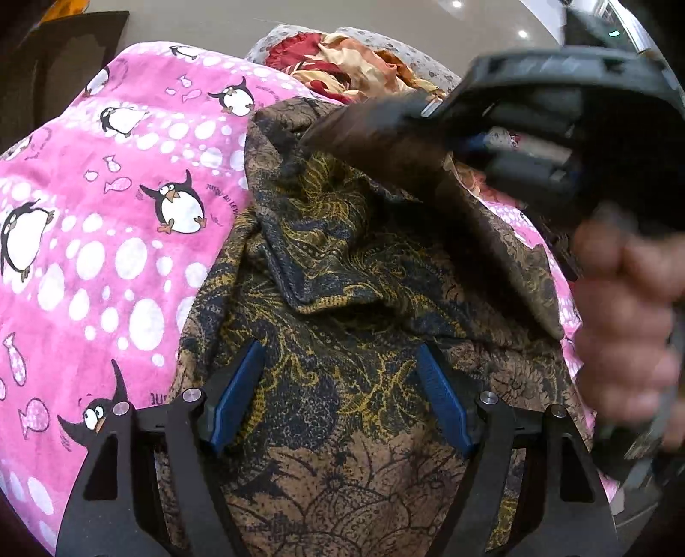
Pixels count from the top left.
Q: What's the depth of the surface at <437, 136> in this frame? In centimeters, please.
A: 11.4
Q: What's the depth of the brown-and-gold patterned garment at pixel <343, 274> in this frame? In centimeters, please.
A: 13.8
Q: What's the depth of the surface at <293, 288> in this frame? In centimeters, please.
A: 12.8
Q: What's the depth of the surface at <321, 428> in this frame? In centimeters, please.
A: 9.7
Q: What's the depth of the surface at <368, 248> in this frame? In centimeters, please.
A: 17.5
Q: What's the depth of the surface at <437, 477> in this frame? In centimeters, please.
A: 9.9
